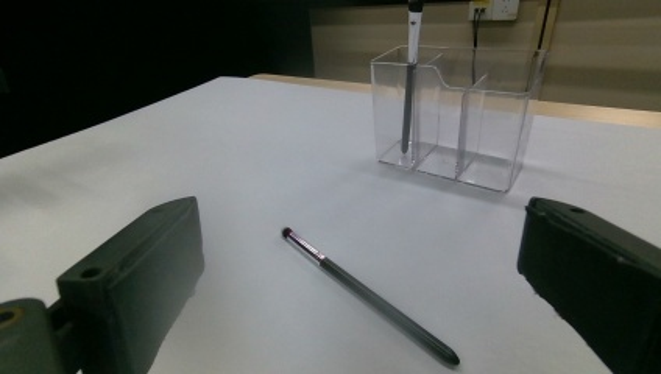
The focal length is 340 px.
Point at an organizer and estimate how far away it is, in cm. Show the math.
Location: (462, 133)
Endpoints: (374, 115), (530, 121)
Span in the image = √((530 − 374)² + (121 − 115)²) = 156 px
Actual span ≈ 12.7 cm
Depth = focal length × actual span ÷ span in the image = 340 × 12.7 ÷ 156 = 27.7 cm
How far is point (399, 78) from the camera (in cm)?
28.3
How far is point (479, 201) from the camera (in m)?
0.27
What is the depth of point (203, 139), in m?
0.45
